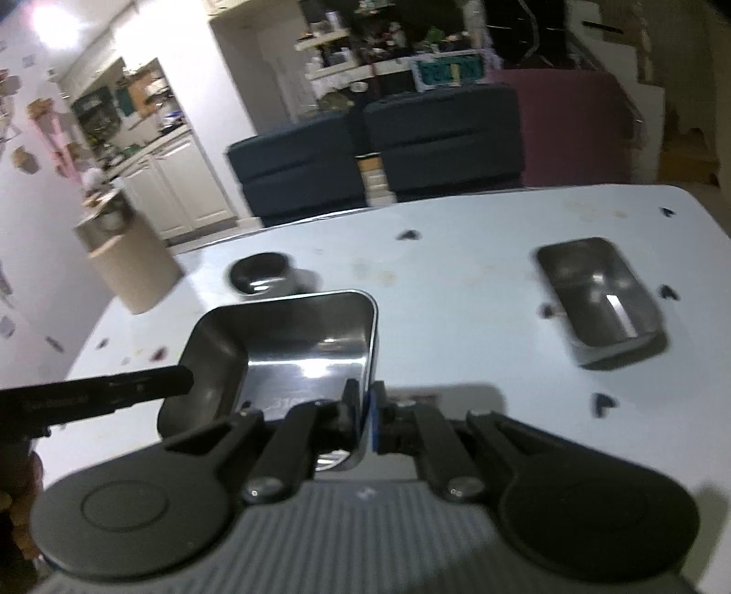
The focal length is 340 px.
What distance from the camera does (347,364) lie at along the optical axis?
0.199 m

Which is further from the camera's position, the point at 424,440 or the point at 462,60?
the point at 462,60

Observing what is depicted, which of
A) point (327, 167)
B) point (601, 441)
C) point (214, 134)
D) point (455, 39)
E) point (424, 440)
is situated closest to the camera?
point (424, 440)

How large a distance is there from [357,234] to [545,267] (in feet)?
0.951

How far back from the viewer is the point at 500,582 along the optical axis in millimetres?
33

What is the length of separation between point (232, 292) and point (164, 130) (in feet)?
7.410

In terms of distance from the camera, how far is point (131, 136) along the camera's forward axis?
7.357ft

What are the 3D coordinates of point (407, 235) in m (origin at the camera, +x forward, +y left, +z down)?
(0.480, -0.057, -0.112)

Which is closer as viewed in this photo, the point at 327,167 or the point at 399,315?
the point at 399,315

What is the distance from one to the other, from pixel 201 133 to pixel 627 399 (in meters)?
2.429

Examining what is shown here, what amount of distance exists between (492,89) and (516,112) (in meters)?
0.086

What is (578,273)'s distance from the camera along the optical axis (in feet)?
1.098

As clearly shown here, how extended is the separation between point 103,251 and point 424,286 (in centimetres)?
53.8

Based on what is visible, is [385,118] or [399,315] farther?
[385,118]

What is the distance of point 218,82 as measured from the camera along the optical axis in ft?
5.104

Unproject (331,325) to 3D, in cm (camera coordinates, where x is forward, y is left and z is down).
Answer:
(20.1, 2.1, 0.7)

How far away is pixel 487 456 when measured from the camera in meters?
0.071

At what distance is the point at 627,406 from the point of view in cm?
23.0

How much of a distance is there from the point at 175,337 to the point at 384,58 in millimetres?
1823

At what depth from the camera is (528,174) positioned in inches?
60.93

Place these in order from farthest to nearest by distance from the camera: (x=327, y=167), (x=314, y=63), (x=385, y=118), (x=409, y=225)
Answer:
1. (x=314, y=63)
2. (x=327, y=167)
3. (x=385, y=118)
4. (x=409, y=225)

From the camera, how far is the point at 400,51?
4.861 ft

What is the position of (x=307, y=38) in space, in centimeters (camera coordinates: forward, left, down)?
(147.3, 34.8, -158.5)
